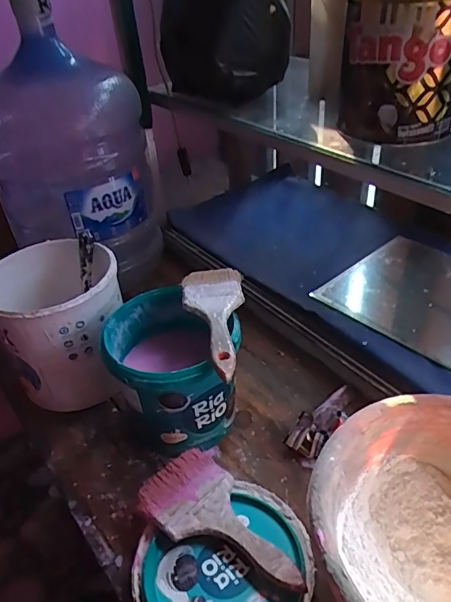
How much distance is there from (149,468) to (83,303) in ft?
0.73

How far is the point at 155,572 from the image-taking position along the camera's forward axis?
463mm

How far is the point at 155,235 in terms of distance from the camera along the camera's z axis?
0.84 meters

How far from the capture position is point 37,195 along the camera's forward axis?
0.72 meters

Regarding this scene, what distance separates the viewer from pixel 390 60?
0.51m

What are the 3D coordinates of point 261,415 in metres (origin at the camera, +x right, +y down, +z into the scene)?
(0.049, 0.156, 0.639)

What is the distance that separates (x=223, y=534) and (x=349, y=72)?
0.54 metres

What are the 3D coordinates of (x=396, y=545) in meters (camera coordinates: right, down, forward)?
(0.168, 0.240, 0.457)

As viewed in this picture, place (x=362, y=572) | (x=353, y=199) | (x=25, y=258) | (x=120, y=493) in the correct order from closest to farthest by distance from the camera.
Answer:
(x=362, y=572), (x=120, y=493), (x=25, y=258), (x=353, y=199)

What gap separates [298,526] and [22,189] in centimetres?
60.5

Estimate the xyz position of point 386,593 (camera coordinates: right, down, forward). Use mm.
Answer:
(142, 258, 411)

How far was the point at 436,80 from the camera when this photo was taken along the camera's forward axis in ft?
1.68

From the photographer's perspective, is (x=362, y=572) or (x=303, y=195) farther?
(x=303, y=195)

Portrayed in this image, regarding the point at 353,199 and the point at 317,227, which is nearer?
the point at 317,227

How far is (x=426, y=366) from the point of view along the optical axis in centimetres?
62.8

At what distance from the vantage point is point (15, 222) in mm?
808

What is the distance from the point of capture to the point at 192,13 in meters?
0.78

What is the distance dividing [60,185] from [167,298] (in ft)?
0.86

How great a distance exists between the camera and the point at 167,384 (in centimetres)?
50.4

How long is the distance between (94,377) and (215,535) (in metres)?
0.27

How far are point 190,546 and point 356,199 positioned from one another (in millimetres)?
864

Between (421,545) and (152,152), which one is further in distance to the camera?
(152,152)

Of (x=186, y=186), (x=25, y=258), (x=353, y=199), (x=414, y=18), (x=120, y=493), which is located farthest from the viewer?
(x=353, y=199)
